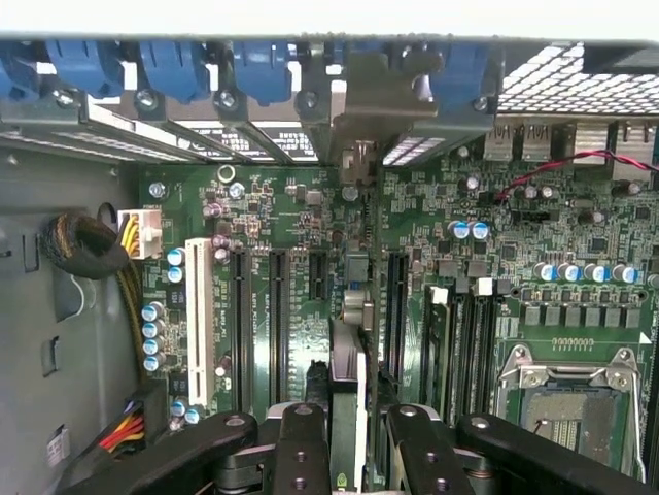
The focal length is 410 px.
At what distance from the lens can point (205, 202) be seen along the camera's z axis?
21.0cm

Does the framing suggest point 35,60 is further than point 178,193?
No

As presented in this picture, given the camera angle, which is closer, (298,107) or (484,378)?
(298,107)

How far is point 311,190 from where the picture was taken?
0.21 m

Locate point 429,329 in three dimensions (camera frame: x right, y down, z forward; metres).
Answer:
(0.053, 0.041, 0.214)

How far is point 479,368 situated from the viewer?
8.46 inches

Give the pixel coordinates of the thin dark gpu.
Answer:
(347, 365)

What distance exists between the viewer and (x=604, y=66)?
0.249ft

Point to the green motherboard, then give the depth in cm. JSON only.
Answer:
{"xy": [412, 206], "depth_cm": 20.8}

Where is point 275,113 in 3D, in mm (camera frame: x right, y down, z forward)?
(-13, -35, 102)

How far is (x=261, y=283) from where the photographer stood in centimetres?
21.4

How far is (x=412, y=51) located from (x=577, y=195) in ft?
0.55

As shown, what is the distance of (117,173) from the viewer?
20.1 cm

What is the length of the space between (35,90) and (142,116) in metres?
0.02

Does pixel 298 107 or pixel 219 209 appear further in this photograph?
pixel 219 209

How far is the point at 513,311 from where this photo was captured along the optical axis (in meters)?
0.21

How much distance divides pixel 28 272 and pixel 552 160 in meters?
0.23

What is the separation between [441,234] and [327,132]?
0.11 m

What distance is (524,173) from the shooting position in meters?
0.20
